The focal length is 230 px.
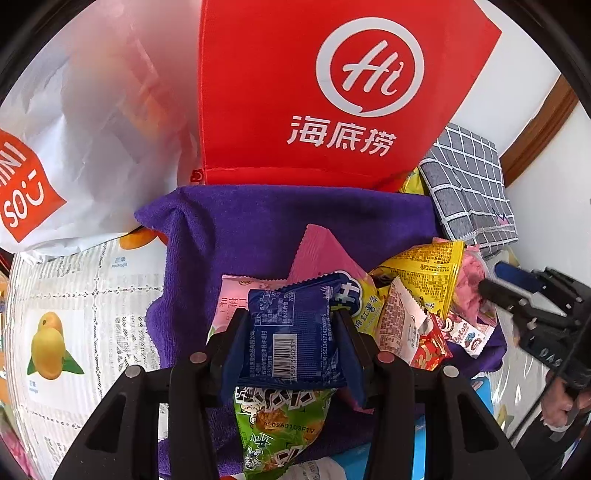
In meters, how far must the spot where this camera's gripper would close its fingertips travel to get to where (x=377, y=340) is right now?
0.06

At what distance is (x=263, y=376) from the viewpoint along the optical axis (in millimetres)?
94

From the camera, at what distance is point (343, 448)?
0.10 metres

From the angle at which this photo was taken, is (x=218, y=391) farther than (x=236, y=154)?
No

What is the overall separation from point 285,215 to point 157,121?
0.457 feet

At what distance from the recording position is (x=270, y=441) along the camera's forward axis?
85 millimetres

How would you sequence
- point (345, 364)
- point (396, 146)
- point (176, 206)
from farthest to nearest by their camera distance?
point (396, 146)
point (176, 206)
point (345, 364)

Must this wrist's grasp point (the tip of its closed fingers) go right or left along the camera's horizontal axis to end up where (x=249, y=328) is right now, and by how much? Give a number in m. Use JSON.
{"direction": "left", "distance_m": 0.020}

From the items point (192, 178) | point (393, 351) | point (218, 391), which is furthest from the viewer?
point (192, 178)

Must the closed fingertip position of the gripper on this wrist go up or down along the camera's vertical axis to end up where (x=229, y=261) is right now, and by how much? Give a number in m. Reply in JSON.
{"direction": "up", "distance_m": 0.030}

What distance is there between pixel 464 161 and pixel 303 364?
40.9 cm

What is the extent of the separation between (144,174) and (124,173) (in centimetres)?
1.9

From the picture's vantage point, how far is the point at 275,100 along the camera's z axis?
12.5 cm

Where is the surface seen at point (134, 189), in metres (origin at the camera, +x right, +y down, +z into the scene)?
(-0.120, -0.051, 0.139)

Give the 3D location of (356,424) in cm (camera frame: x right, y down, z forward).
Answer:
(4.6, 11.6, 12.1)

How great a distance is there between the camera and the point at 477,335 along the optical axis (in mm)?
163

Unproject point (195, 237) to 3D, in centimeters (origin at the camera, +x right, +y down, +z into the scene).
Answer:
(-7.5, -1.5, 16.7)

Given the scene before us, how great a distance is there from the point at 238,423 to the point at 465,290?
215 millimetres

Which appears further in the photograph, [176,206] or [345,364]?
[176,206]

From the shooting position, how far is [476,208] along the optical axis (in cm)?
24.0

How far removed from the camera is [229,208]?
0.608 ft

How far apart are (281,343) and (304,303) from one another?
0.02 meters

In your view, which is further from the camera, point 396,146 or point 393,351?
point 396,146

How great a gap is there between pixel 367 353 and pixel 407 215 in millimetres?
216

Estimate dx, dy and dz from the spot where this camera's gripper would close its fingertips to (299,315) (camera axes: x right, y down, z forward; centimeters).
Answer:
(0.5, -0.5, -2.1)

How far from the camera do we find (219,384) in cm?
6.6

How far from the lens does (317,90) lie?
0.12 meters
